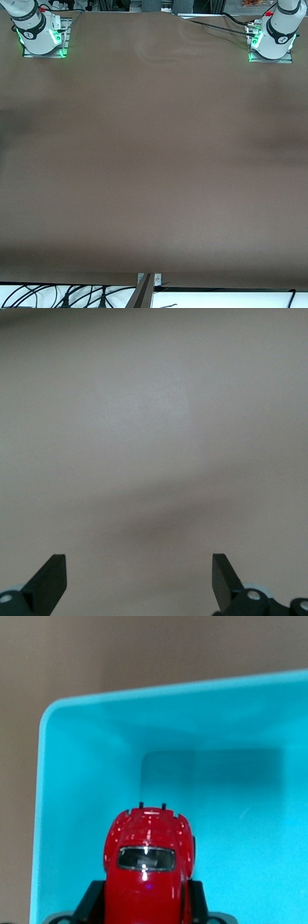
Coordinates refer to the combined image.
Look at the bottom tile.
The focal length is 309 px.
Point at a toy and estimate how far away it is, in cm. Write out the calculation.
Position in the image: (147, 898)
Endpoints: (104, 889), (189, 893)
Apparent span = sqrt((189 - 104)**2 + (893 - 889)**2) = 85 px
Actual span ~ 4.0 cm
Distance = focal length * actual span / apparent span = 309 * 4.0 / 85 = 14.5 cm
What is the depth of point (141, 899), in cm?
13.8
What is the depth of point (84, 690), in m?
0.291
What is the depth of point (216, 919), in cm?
11.7
